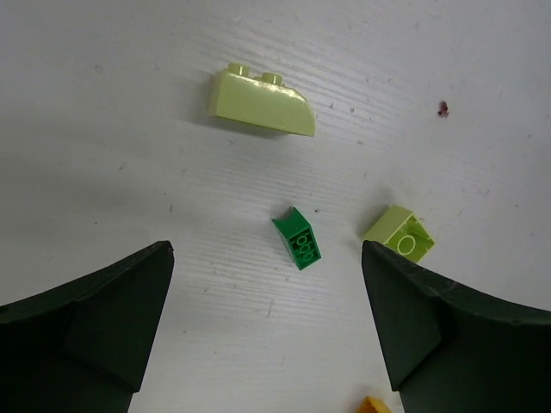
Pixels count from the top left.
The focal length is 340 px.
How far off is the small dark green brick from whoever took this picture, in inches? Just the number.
8
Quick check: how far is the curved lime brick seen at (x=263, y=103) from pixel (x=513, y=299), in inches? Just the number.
11
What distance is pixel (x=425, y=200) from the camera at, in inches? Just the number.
9
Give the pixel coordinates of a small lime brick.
(x=399, y=234)
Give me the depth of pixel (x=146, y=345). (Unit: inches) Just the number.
5
